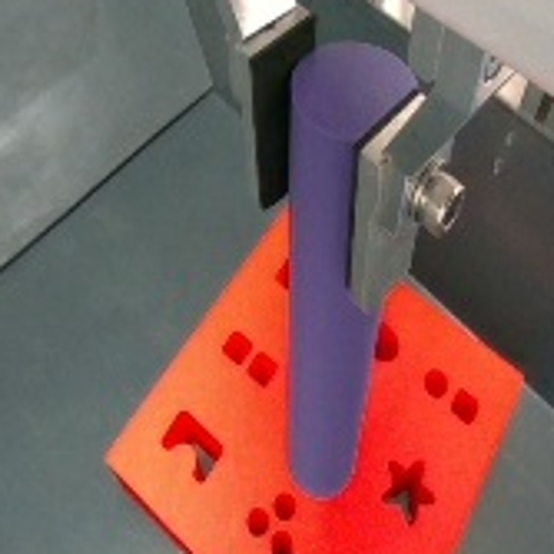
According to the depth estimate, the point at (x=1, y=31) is 51 cm from the camera.
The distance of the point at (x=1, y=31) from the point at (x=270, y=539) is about 43 cm.
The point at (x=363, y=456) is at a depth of 37 cm.
